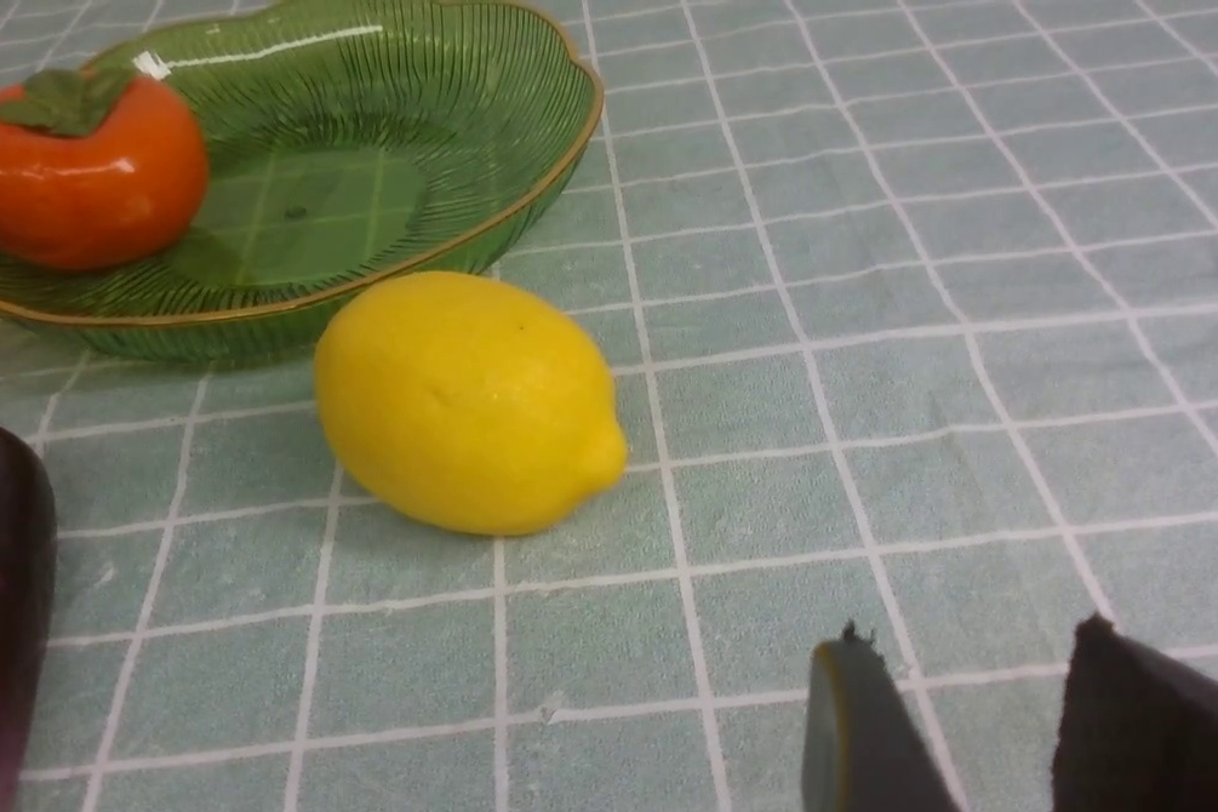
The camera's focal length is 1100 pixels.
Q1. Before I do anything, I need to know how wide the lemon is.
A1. ~7.7 centimeters

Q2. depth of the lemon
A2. ~26.2 centimeters

